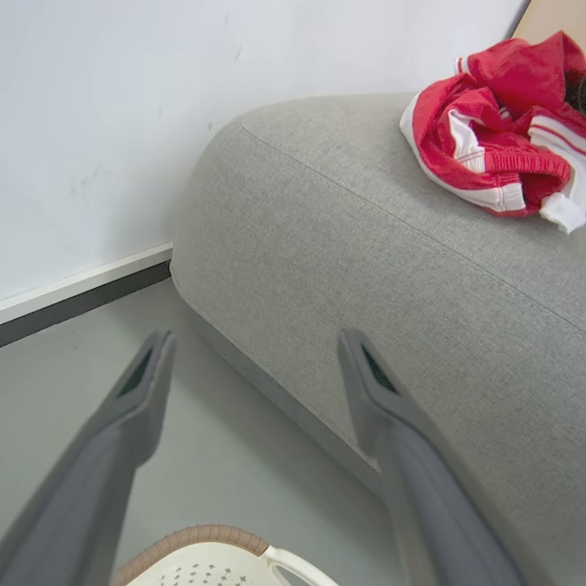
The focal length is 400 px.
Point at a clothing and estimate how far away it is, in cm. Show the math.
Position in the image: (509, 147)
Edges: (435, 181), (582, 114)
Span in pixels = √((582 − 435)² + (181 − 114)²) = 162 px
True span ≈ 13.1 cm
Depth = focal length × true span / span in pixels = 400 × 13.1 / 162 = 32.3 cm
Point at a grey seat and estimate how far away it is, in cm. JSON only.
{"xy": [562, 343], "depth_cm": 27.4}
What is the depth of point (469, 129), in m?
0.305
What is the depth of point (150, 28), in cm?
42.2
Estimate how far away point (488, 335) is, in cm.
29.3
